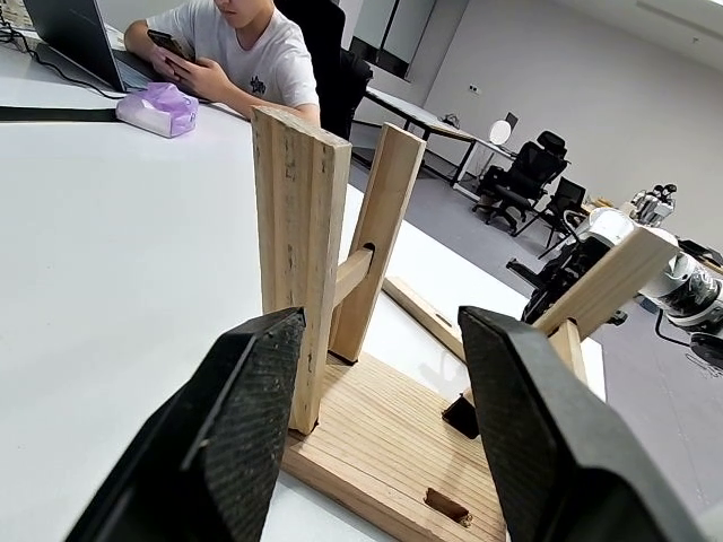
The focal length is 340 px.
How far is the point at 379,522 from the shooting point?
25.5 cm

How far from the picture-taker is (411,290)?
1.694 ft

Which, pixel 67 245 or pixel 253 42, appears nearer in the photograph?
pixel 67 245

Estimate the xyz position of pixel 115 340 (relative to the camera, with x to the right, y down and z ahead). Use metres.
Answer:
(-0.214, 0.039, 0.287)

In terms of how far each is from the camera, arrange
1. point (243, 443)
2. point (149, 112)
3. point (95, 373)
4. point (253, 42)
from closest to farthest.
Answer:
point (243, 443), point (95, 373), point (149, 112), point (253, 42)

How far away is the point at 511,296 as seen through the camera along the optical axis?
0.68m

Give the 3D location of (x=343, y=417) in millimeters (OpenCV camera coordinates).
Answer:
(-24, 106, 292)

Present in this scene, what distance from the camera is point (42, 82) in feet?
1.99

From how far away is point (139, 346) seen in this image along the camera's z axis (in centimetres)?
29.2

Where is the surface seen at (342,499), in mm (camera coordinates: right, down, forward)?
(-22, 154, 256)

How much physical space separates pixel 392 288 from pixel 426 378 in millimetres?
154

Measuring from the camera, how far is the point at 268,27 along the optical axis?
94.7 centimetres

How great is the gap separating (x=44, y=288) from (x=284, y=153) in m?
0.30

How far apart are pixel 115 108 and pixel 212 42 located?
53.5 centimetres

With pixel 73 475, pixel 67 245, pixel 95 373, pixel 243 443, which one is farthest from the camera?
pixel 67 245

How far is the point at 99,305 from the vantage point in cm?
30.7

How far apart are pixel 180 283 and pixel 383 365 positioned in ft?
0.77

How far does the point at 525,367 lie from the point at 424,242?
693 millimetres

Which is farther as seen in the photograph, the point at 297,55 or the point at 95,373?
the point at 297,55

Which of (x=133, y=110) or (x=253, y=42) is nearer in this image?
(x=133, y=110)

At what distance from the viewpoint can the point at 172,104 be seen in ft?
2.04

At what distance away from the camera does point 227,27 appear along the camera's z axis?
95.2cm

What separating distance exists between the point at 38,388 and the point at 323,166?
0.26 metres
